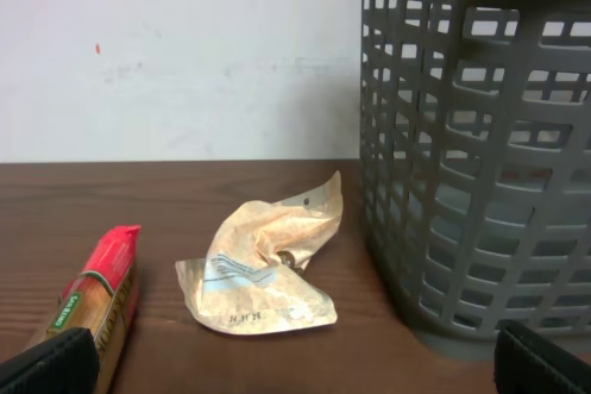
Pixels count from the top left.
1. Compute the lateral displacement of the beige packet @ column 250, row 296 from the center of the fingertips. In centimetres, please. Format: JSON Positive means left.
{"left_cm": 2.1}
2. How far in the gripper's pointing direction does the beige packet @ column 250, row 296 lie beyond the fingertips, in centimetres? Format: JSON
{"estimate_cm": 17.1}
